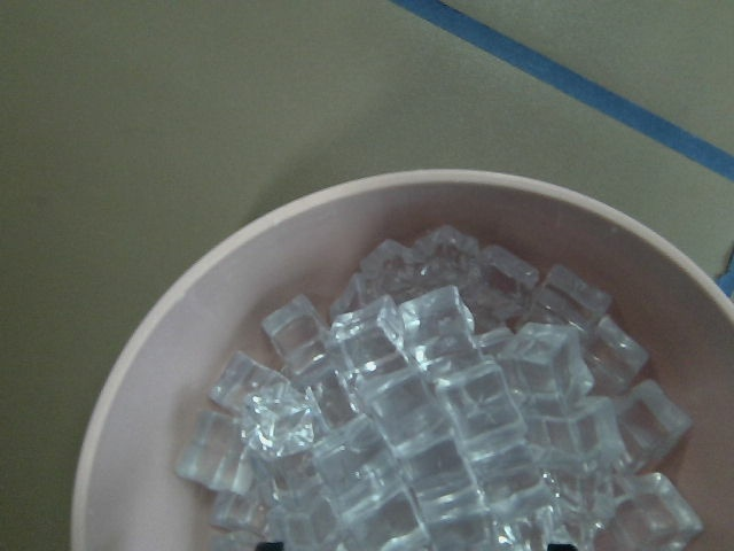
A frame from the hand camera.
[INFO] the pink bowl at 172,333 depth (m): 0.15
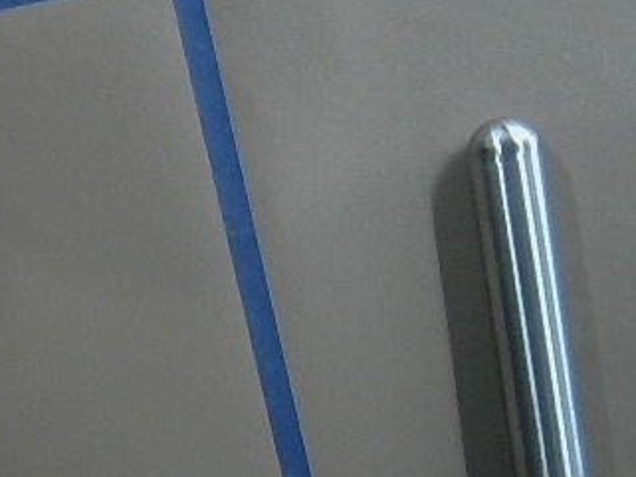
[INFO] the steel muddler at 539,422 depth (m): 0.31
